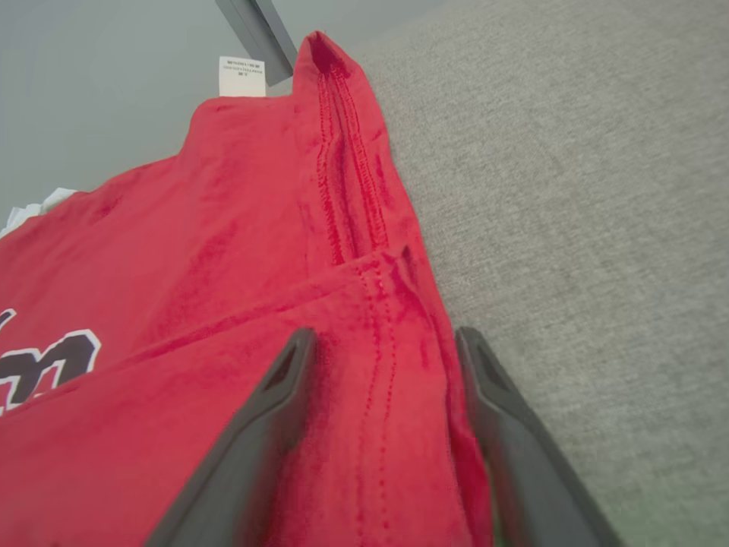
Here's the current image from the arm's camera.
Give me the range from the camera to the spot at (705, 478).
2.5 inches.
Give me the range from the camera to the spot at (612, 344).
3.2 inches.
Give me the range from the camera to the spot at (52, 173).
26.8 inches.
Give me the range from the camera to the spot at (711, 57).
4.8 inches.
